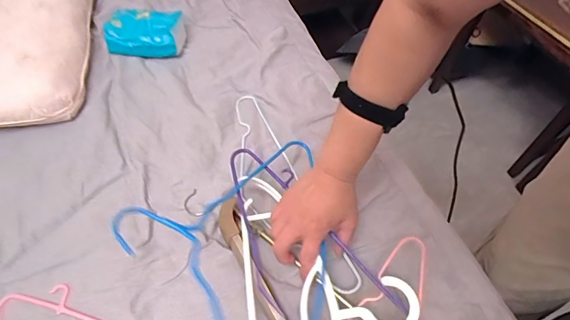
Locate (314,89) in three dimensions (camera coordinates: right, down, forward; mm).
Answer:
(57, -135, 742)

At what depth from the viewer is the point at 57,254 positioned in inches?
20.45

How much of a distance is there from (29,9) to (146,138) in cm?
30.6

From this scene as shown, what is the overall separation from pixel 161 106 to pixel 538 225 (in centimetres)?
60.7

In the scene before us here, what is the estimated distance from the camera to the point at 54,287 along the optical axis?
1.618ft

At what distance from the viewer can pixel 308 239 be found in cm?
47.3

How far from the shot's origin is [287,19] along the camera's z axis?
2.914 feet

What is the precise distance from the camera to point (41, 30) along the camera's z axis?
25.71 inches

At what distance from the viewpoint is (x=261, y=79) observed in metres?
0.736

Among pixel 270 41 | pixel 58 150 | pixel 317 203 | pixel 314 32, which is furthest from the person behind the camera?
pixel 314 32

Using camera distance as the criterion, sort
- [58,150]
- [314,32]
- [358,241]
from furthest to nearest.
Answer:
[314,32], [58,150], [358,241]

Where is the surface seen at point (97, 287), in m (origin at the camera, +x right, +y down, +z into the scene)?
(-0.238, 0.163, 0.495)

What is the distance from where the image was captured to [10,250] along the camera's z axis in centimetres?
51.3

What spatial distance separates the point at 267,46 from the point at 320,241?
457 mm

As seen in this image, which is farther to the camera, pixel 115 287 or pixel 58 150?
pixel 58 150

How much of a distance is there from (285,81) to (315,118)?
0.110m

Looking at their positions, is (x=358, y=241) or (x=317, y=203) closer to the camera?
(x=317, y=203)

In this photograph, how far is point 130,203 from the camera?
0.573 metres

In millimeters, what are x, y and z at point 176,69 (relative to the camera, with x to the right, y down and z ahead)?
(-209, -174, 752)

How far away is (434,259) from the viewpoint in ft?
1.772

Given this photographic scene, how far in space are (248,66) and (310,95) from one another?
135mm

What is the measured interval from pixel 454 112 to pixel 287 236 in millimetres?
1035
